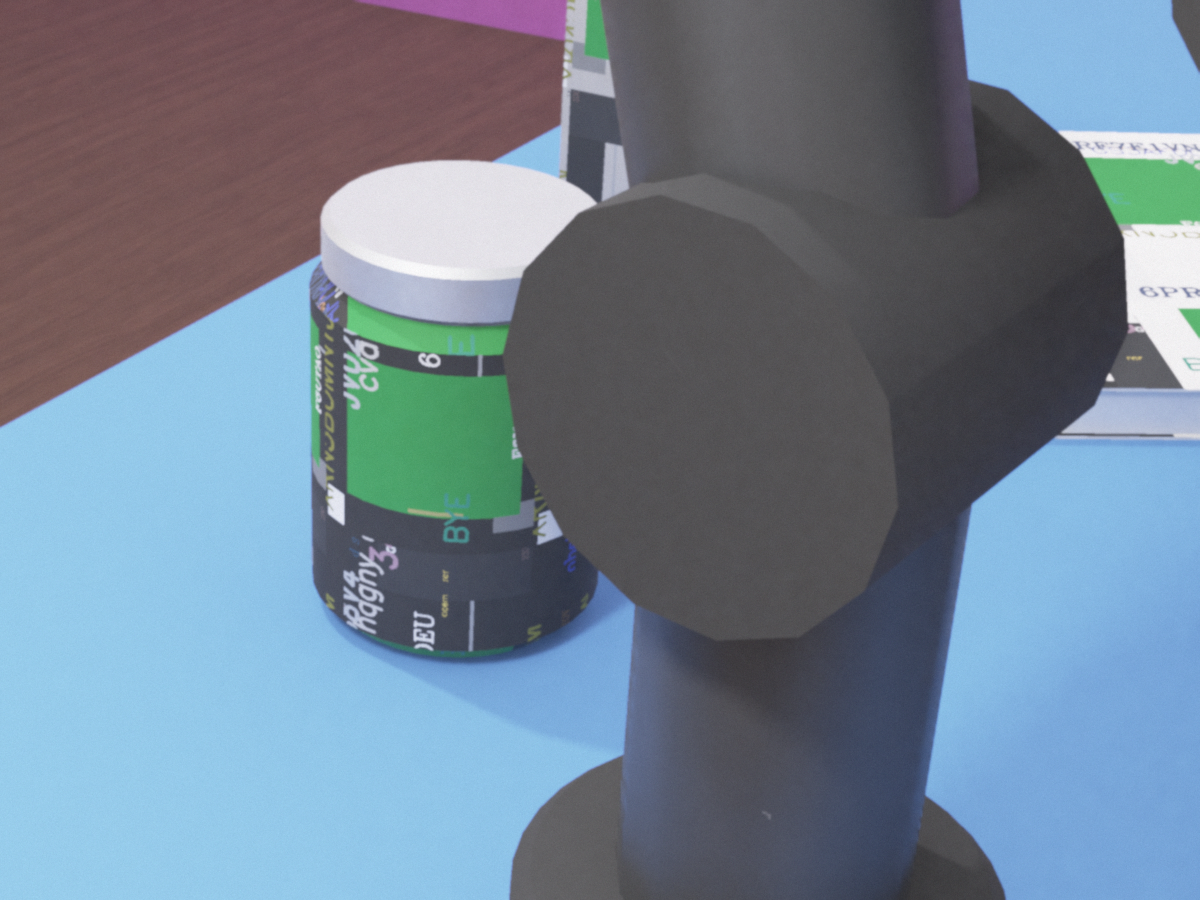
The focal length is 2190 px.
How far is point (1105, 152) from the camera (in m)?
0.857
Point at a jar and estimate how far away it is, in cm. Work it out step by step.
Position in the image: (432, 413)
Edges: (452, 161), (455, 656)
Size in pixels = √((455 - 452)² + (656 - 161)²) = 495 px
Actual size ≈ 12.7 cm
Depth = focal length × actual size / size in pixels = 2190 × 12.7 / 495 = 56.2 cm
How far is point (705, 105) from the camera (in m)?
0.343
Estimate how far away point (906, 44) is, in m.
0.342
